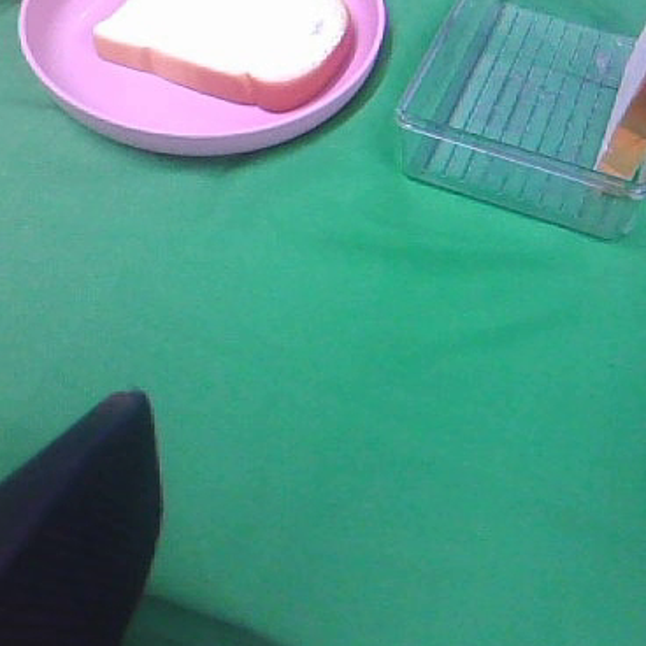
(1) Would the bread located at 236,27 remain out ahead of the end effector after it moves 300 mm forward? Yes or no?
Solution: Yes
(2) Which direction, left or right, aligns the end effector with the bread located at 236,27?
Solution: Left
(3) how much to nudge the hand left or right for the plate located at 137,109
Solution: Left: 133 mm
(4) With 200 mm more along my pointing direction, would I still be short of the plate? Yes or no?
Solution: Yes
